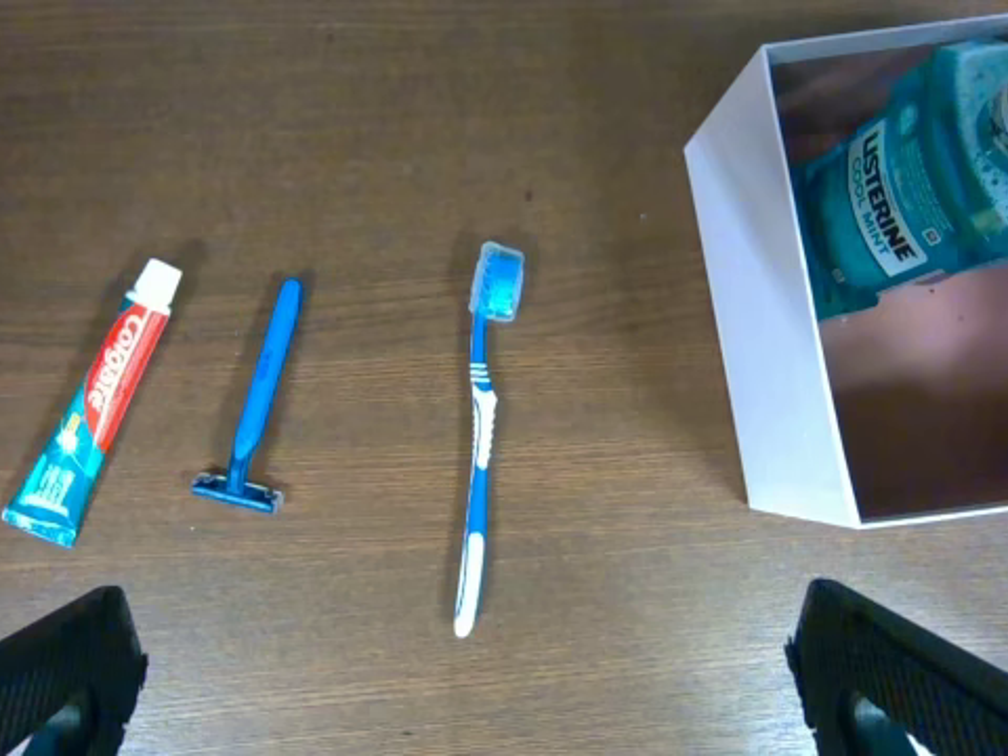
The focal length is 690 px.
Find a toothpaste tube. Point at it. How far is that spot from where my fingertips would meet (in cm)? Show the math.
Where the fingertips would meet: at (465, 621), depth ≈ 9.5 cm
Toothpaste tube: at (47, 507), depth ≈ 31.8 cm
Forward = object depth - fingertip depth = 31.8 - 9.5 = 22.3 cm
Right of the fingertips ≈ -19.9 cm
Down from the fingertips ≈ 2.6 cm
Straight-line distance = sqrt(forward^2 + right^2 + down^2) = sqrt(22.3^2 + (-19.9)^2 + 2.6^2) = 30.0 cm
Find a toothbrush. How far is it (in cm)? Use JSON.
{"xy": [500, 271], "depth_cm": 33.4}
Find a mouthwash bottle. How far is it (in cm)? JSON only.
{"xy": [935, 198], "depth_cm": 22.9}
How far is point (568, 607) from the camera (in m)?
0.33
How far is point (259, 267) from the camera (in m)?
0.35
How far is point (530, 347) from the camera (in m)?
0.34
